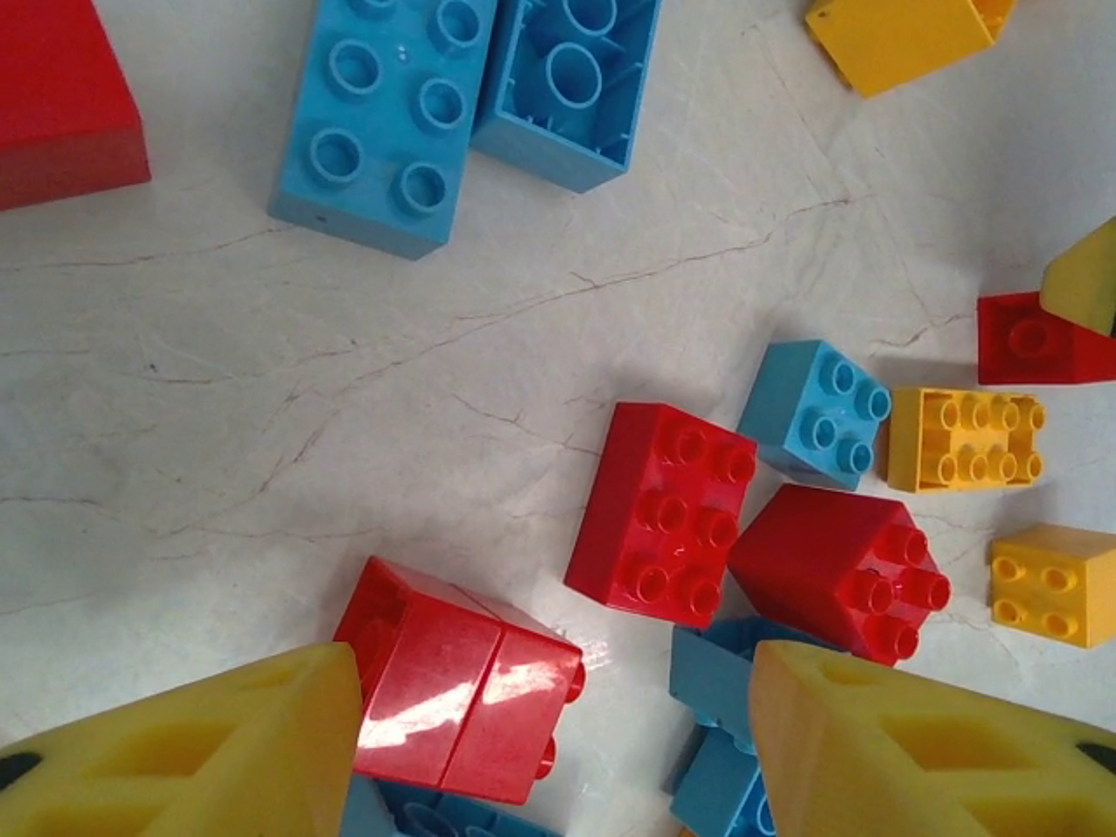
Prompt: If the tilted red brick near (x=837, y=565) were knocked directly away from the glossy red brick near (x=457, y=686), would it slide toward the right or left edge of the picture?
Response: right

Prompt: The yellow brick near (x=963, y=438) sits toward which compass direction, east or west, if this photo was taken with the camera level and looking south?
Response: west

Prompt: Sliding the camera sideways to centre the small blue brick near (x=818, y=410), which way should it move, right or left?
Response: right

Prompt: Which side of the yellow brick near (x=963, y=438) would you tap to send it toward the middle of the picture, left or right?
Response: right

Prompt: Which of the image's two halves, left or right, should you print if you want the small blue brick near (x=818, y=410) out of the print?
Response: left

Prompt: Going to the tilted red brick near (x=837, y=565) after the glossy red brick near (x=457, y=686), would the gripper head right or left?
Response: right

